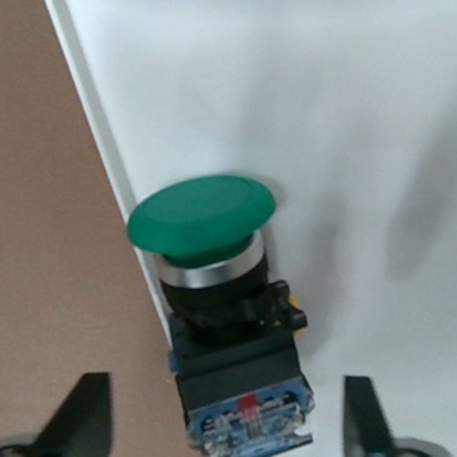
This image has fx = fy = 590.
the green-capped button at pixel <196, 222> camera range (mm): 193
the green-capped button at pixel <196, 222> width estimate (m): 0.051
